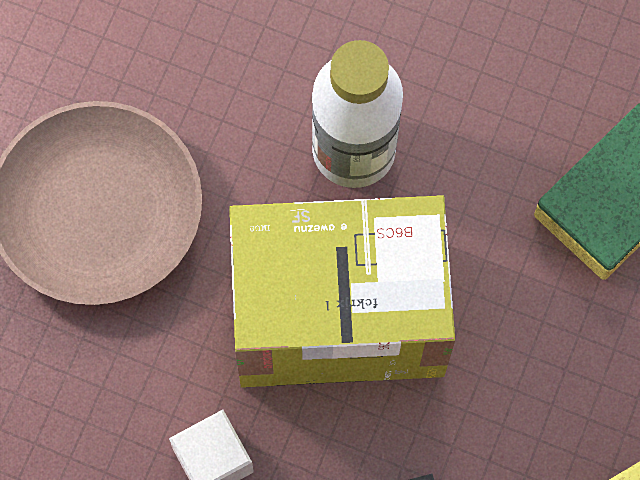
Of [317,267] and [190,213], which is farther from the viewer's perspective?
[190,213]

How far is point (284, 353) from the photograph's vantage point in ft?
3.20

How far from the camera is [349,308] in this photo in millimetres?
974

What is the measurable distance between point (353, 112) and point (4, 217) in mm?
213

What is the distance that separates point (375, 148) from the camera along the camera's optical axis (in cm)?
102.5

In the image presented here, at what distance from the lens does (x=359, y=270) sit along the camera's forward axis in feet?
3.21

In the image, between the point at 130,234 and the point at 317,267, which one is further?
the point at 130,234

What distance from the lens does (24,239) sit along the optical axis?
106.2 centimetres

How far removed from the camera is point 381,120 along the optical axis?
1.00 m

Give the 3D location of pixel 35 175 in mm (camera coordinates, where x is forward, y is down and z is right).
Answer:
(1075, -36, -161)

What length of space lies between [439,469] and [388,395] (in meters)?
0.05

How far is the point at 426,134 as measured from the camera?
3.579 ft

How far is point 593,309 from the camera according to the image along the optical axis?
3.481ft

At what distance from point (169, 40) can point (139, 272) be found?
14.4 cm

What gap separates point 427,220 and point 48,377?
0.23 meters

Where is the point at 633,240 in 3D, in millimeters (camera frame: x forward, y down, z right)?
(1046, 0, 173)
